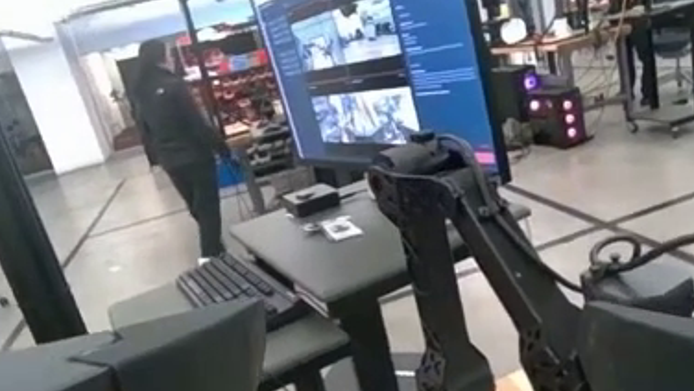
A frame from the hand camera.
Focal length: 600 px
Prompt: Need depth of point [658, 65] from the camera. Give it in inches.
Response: Maybe 195.7 in.

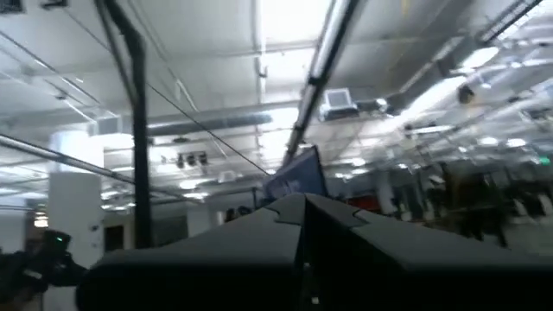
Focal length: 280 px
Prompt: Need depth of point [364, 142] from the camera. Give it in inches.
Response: Maybe 217.2 in.

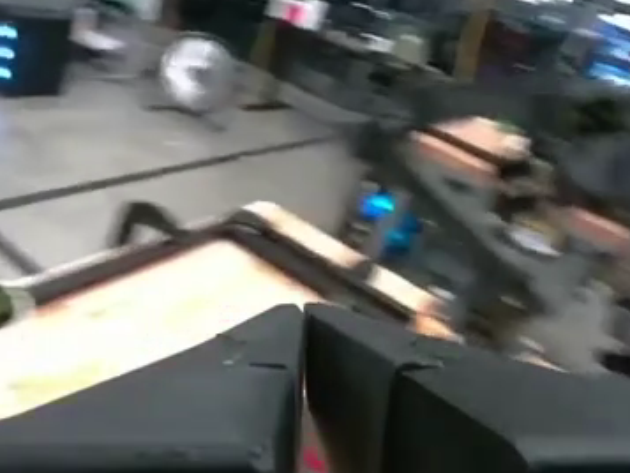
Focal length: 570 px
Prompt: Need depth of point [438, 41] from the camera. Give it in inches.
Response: Maybe 179.3 in.

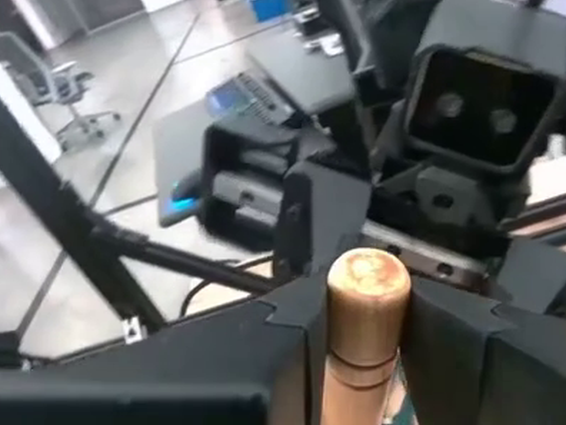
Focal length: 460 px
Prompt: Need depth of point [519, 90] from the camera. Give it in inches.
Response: Maybe 5.2 in.

